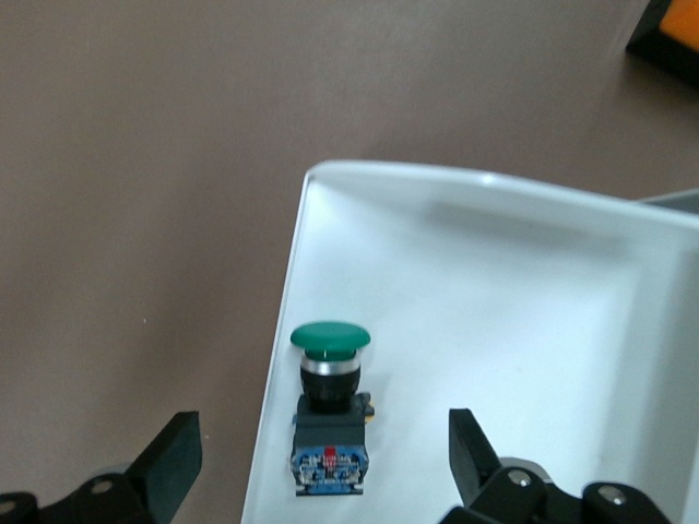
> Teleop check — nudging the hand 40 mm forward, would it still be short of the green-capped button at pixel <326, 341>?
No
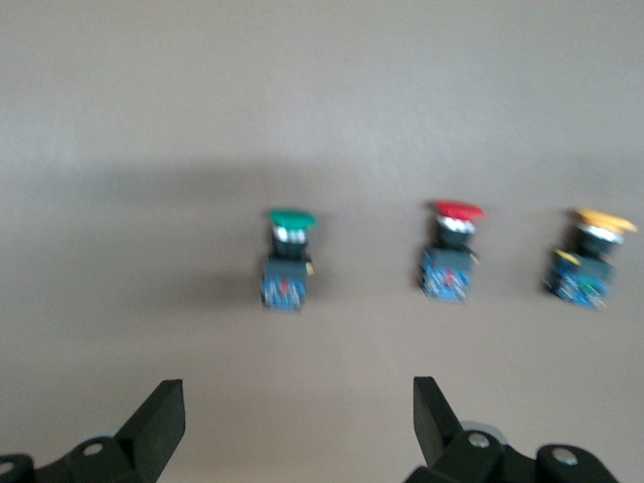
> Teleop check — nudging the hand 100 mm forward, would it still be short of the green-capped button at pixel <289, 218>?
Yes
